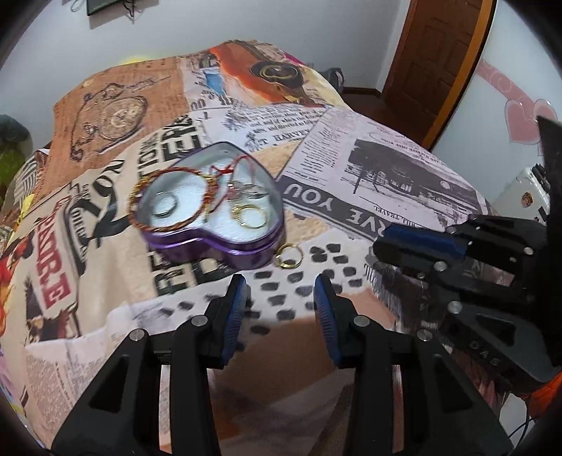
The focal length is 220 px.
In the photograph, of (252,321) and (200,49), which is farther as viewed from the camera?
(200,49)

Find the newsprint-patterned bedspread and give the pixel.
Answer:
(369, 168)

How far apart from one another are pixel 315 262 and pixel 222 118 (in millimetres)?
192

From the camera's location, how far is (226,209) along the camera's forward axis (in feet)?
0.457

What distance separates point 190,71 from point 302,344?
0.600 m

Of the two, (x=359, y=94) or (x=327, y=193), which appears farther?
(x=359, y=94)

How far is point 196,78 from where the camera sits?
39.6cm

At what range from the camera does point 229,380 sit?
0.301 feet

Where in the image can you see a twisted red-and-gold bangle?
[169, 200]

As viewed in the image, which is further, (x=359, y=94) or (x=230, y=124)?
(x=359, y=94)

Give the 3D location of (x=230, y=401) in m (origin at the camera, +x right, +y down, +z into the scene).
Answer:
(-0.027, 0.093, 0.083)

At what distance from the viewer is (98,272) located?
0.120 metres

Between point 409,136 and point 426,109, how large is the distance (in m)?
0.307

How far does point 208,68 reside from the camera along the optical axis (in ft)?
1.576

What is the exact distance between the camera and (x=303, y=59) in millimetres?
1241

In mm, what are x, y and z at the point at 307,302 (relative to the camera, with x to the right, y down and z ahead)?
(16, 48, 130)

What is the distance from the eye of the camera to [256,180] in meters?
0.151

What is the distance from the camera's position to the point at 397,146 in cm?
23.0

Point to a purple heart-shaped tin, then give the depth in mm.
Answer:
(214,207), 139 mm

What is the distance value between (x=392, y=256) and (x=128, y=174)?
0.775ft
